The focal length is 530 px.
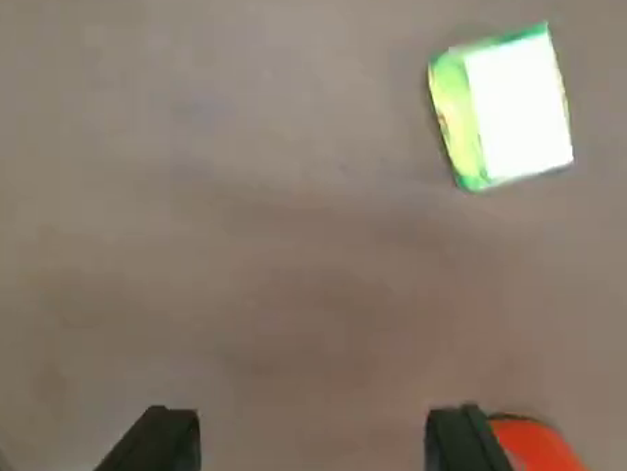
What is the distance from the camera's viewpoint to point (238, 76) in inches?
20.36

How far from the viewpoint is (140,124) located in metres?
0.526

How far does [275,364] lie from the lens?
22.57 inches

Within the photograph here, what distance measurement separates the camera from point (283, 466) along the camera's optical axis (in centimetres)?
59.6

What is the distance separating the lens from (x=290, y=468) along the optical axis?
0.597 m

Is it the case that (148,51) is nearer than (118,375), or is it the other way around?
(148,51)

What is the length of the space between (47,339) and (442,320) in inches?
16.43

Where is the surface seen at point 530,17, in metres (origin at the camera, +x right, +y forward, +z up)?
(0.210, 0.504, 0.212)

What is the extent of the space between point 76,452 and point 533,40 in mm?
625

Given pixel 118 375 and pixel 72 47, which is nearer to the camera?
pixel 72 47

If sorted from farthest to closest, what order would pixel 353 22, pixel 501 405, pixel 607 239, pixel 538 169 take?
pixel 501 405 → pixel 607 239 → pixel 353 22 → pixel 538 169

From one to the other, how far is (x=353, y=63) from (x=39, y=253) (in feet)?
1.200

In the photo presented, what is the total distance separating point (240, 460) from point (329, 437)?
104 mm

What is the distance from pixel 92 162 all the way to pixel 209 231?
0.129 m

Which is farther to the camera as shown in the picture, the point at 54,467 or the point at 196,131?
the point at 54,467

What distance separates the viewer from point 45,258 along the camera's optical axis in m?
0.552

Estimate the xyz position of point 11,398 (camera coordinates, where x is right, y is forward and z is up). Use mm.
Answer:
(-322, 582, -175)

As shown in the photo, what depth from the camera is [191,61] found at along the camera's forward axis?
0.515 metres

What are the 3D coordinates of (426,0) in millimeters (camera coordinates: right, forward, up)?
(107, 502, 223)

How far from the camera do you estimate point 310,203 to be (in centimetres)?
54.0

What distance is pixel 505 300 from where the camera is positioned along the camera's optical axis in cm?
55.9

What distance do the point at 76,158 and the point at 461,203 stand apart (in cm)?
38.5

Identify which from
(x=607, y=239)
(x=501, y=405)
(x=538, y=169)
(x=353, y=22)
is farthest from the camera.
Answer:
(x=501, y=405)
